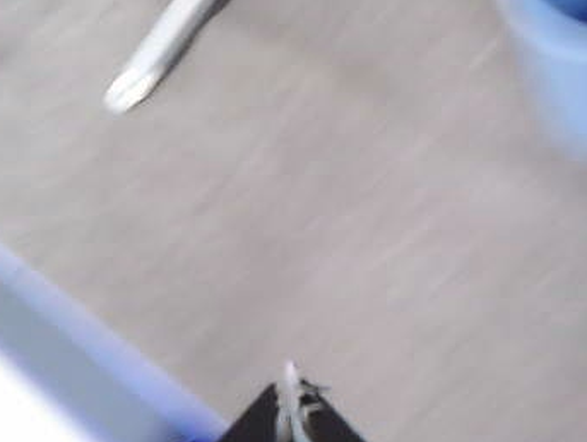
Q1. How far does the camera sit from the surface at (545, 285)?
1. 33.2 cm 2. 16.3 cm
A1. 1.

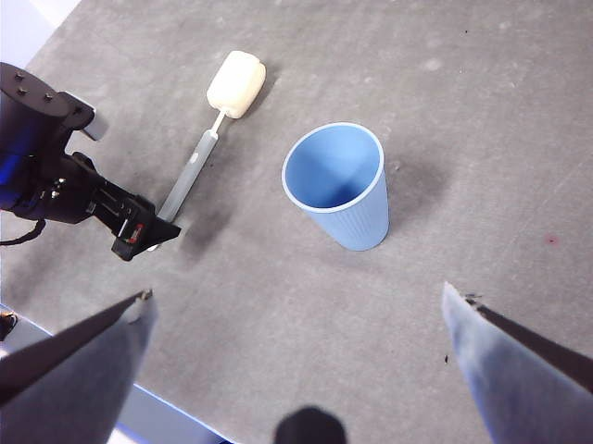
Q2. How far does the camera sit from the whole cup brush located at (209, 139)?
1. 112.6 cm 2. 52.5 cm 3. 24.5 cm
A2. 2.

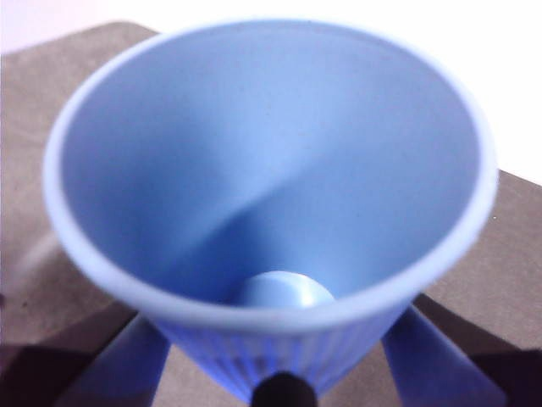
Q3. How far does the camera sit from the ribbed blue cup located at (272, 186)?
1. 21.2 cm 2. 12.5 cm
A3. 2.

